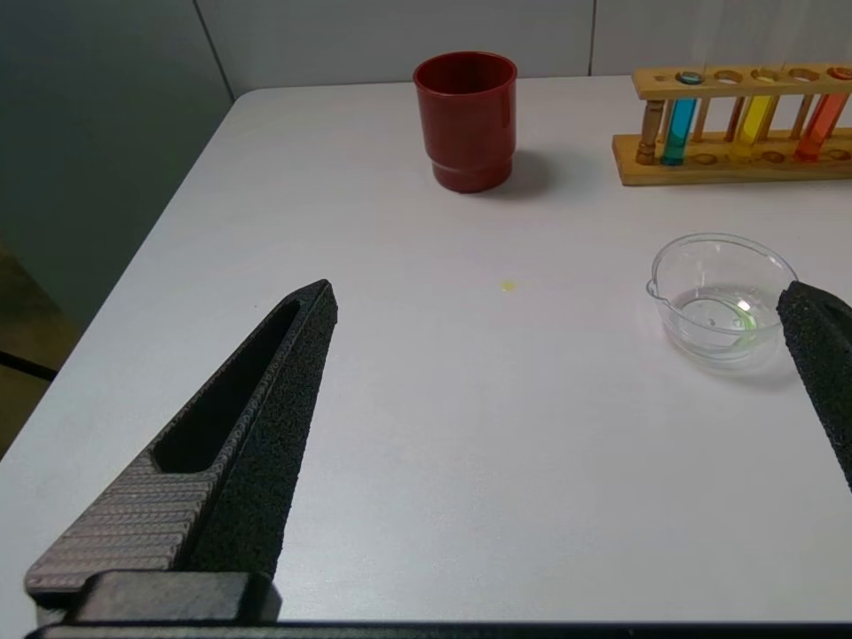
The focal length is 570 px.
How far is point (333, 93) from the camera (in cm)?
61.0
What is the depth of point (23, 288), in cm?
156.2
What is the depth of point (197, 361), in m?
0.365
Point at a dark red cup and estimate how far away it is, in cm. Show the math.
Pixel: (464, 152)
Endpoints: (465, 51), (465, 192)
Size in pixels = 192 − 51 = 141 px
Real size ≈ 11.6 cm
Depth = focal length × real size / size in pixels = 570 × 11.6 / 141 = 46.9 cm
